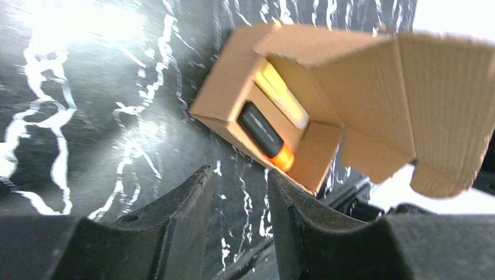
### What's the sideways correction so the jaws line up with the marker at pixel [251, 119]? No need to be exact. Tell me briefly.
Roughly 11mm right.

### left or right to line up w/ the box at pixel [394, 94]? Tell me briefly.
For the box, it's right.

